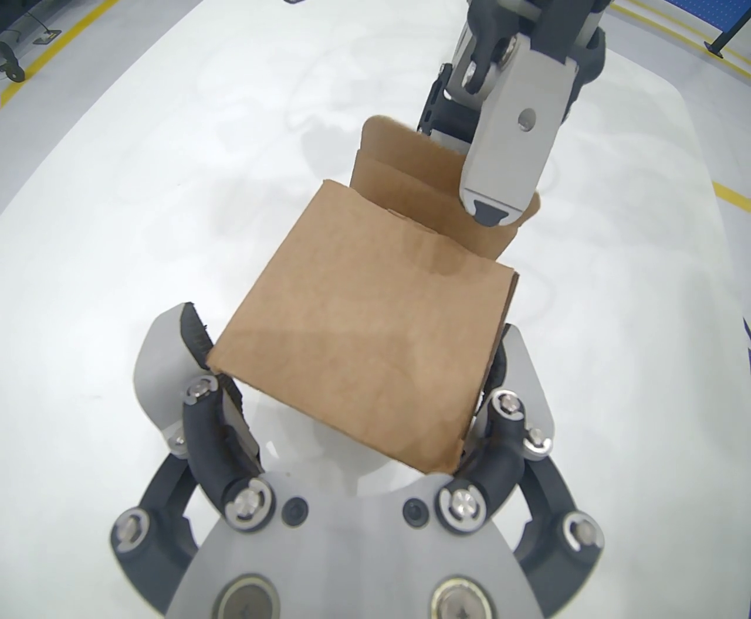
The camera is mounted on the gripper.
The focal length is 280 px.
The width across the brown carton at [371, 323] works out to 8.3 cm.
